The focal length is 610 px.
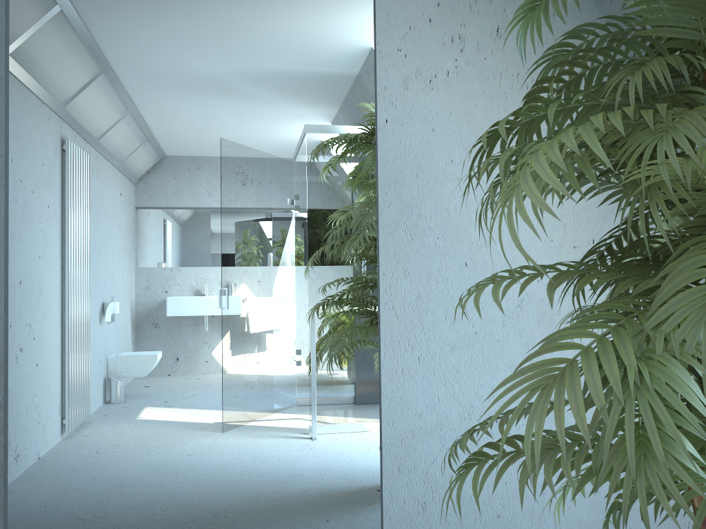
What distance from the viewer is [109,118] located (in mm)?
1827

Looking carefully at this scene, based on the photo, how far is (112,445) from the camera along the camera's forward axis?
5.91 feet

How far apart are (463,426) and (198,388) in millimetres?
845

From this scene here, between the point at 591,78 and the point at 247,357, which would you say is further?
the point at 247,357

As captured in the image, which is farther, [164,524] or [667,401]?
[164,524]

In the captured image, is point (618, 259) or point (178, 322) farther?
point (178, 322)

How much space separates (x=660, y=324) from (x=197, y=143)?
1.47 metres

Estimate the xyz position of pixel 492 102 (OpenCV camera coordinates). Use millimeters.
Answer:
(462, -535, 2023)

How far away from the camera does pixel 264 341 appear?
1.89 m

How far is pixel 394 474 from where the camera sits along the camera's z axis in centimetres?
193

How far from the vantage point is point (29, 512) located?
1754 mm

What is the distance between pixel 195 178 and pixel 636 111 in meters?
1.35

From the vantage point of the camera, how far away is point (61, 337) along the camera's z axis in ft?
5.85

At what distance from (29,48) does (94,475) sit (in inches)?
49.9

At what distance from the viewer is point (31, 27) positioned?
180cm

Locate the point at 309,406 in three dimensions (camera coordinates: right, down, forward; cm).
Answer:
(-14, 44, 190)

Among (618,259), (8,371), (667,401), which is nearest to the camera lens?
(667,401)

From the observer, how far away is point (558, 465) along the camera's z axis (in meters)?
0.98

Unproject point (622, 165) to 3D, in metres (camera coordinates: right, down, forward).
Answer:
(0.46, -0.17, 1.04)

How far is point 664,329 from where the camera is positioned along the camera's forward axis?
2.45 feet

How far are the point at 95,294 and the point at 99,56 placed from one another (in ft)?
2.33

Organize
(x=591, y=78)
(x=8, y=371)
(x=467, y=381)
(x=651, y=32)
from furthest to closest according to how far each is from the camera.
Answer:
(x=467, y=381) → (x=8, y=371) → (x=591, y=78) → (x=651, y=32)

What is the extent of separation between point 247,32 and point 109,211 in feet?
2.28
